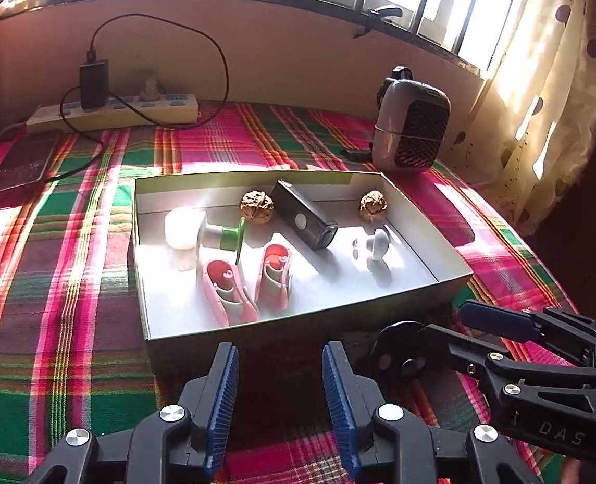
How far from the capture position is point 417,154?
409 mm

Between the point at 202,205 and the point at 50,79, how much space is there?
1.373 ft

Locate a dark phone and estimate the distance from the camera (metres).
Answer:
[21,167], 0.241 metres

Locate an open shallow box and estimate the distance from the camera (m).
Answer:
[279,334], 0.163 m

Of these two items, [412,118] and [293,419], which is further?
[412,118]

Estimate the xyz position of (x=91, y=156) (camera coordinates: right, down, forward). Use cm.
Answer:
(-23.2, -10.4, 30.2)

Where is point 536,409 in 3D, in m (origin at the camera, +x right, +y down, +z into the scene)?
(0.090, 0.059, 0.082)

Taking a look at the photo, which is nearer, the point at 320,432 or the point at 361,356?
the point at 320,432

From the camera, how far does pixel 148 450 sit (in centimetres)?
5.6

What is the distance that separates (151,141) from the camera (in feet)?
1.137

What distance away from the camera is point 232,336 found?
0.147 m

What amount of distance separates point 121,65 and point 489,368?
0.585 m

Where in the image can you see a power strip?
(123, 112)

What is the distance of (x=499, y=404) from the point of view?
9.5 centimetres

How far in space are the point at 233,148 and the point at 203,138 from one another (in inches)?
1.59

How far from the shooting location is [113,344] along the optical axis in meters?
0.155

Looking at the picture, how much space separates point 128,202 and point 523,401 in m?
0.298

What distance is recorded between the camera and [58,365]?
0.434 feet

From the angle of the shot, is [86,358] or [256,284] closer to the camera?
[86,358]

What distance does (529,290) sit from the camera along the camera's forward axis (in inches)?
12.03
